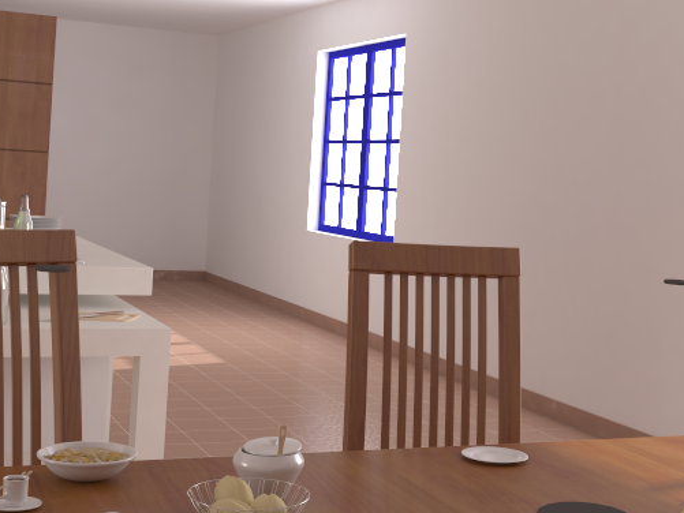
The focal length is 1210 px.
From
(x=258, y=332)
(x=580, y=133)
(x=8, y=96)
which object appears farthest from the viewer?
(x=258, y=332)

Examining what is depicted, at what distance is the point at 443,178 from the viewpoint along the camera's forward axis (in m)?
7.43

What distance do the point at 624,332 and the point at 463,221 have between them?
1766 millimetres

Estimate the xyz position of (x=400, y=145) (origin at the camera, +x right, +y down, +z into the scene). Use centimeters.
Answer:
(39, -74, 804)

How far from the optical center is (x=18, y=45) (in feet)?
23.4

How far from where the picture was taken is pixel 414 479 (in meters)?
1.81

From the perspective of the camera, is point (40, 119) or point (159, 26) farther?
point (159, 26)

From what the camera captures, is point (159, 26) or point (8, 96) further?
point (159, 26)

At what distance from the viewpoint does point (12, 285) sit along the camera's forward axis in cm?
203

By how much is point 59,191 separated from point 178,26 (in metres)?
1.97

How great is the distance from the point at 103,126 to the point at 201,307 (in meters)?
2.78

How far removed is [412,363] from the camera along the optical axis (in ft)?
25.4

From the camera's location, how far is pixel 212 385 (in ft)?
21.8

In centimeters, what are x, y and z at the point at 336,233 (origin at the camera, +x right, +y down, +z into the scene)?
(-4, -18, 935)

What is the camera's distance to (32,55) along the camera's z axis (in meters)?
7.17

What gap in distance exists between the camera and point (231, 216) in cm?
1170

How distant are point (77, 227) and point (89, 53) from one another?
1.69 metres

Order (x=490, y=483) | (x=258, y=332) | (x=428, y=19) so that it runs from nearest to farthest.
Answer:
(x=490, y=483) < (x=428, y=19) < (x=258, y=332)

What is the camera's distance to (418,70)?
25.6 feet

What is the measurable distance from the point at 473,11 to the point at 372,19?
159 centimetres

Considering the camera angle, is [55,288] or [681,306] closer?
[55,288]

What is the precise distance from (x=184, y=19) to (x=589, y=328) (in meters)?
6.41

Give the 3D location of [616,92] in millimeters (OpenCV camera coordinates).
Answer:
(1312, -786, 5685)
